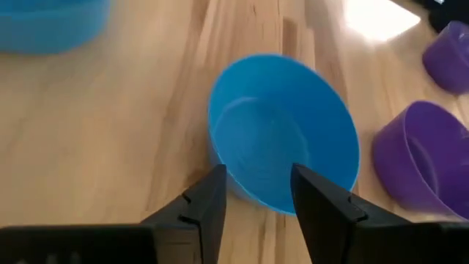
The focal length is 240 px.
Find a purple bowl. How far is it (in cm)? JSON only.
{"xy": [421, 144], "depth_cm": 27.5}
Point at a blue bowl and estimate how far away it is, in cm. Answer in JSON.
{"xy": [281, 123], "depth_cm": 20.9}
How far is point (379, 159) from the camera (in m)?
0.237
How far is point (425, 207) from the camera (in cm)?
20.6
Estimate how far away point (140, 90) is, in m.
0.178
